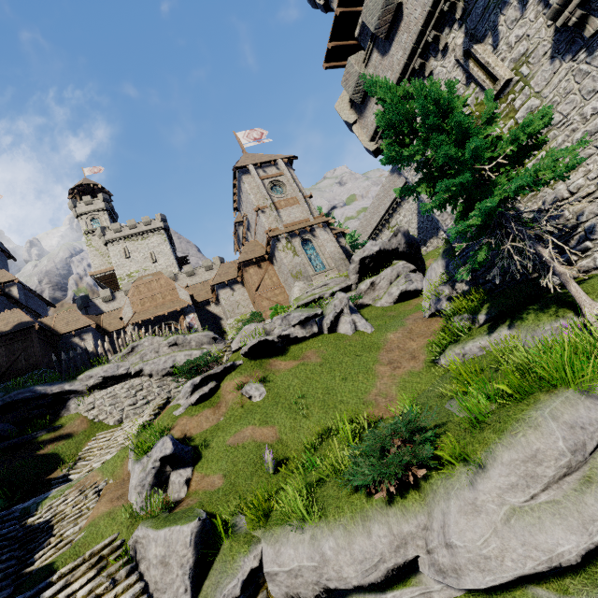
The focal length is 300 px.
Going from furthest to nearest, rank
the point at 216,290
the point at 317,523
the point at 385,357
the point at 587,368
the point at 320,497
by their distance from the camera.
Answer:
the point at 216,290
the point at 385,357
the point at 320,497
the point at 317,523
the point at 587,368

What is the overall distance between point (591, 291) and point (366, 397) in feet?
24.8

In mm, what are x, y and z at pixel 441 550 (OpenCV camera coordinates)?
(2208, 3902, 4633)

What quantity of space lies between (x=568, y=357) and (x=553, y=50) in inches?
408

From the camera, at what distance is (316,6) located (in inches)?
988

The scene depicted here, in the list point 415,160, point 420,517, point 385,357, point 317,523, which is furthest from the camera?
point 385,357

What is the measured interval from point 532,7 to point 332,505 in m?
15.1

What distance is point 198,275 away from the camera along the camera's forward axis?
47.8 m

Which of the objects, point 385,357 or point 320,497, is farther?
point 385,357

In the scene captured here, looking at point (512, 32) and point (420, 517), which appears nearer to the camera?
point (420, 517)

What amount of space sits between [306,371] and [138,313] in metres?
21.9

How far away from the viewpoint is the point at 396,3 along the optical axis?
12430 mm

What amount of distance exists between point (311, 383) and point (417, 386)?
14.7ft

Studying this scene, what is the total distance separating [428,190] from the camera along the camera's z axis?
9.77 metres

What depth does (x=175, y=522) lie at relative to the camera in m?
7.51

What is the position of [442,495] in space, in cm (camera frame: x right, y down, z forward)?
(235, 323, 491)

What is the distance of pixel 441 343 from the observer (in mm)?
11461

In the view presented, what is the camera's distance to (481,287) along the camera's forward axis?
12.2 m

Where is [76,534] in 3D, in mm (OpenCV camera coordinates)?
(-6650, 7040, 8922)

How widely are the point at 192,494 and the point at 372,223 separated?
36960 mm

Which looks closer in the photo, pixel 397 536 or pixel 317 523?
pixel 397 536

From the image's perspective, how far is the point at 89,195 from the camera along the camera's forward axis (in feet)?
189

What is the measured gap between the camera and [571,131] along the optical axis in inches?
371
